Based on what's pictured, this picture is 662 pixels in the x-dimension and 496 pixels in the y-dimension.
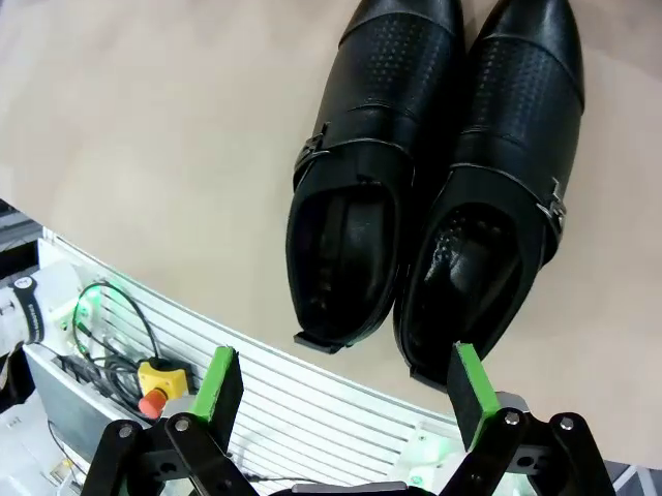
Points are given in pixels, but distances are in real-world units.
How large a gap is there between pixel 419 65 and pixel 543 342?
0.723 ft

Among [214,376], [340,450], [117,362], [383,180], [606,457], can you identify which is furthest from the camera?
[117,362]

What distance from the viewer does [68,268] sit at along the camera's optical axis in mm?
603

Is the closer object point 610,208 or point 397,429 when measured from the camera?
point 610,208

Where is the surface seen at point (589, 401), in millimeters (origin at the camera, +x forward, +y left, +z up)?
(252, -222, -126)

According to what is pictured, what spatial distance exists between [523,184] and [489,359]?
0.169 meters

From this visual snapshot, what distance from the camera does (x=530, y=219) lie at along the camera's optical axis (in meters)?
0.158

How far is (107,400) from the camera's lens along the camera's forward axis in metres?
0.664

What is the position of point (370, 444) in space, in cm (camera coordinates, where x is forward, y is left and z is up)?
(50.3, -5.7, -27.9)

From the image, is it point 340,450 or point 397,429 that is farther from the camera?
point 340,450

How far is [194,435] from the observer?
90mm

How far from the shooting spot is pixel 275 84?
0.270 metres

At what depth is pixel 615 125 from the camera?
197 mm

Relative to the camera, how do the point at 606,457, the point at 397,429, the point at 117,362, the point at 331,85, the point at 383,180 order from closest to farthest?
the point at 383,180
the point at 331,85
the point at 606,457
the point at 397,429
the point at 117,362

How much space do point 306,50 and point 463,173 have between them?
0.562 ft

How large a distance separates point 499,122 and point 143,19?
34.9cm

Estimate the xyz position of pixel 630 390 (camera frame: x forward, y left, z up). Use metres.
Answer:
(0.236, -0.260, -0.117)

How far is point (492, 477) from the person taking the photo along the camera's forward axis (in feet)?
0.244

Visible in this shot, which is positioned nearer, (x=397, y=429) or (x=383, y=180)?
(x=383, y=180)

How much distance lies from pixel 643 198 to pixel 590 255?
62 mm

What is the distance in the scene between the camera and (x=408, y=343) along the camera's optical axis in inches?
7.35

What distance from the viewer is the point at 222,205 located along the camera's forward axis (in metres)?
0.313

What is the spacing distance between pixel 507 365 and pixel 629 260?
12.8 cm
